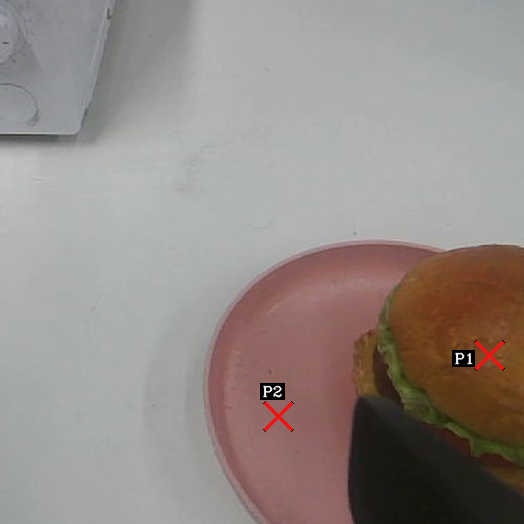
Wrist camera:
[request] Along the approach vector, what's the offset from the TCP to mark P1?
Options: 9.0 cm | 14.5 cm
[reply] 14.5 cm
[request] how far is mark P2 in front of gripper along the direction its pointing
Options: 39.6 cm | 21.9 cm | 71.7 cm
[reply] 21.9 cm
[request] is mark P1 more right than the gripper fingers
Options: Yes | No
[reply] Yes
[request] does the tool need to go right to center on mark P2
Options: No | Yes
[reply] Yes
